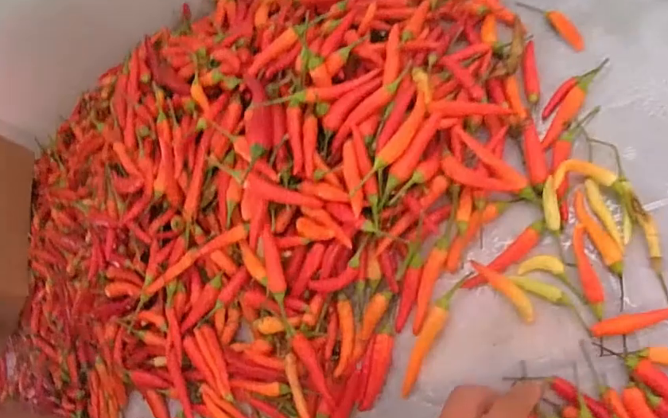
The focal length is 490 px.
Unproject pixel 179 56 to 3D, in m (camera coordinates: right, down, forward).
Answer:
(-0.164, -0.154, 0.465)

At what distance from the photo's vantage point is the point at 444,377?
1.039ft

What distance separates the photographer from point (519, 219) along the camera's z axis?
323 millimetres

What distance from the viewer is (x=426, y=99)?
348 millimetres

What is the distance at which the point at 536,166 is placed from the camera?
31.8cm

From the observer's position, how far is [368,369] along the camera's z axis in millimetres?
336

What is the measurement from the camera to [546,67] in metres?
0.35

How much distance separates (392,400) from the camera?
329 millimetres

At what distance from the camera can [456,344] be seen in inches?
12.50

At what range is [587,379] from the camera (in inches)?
10.28

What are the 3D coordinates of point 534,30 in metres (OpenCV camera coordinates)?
(0.156, -0.156, 0.368)
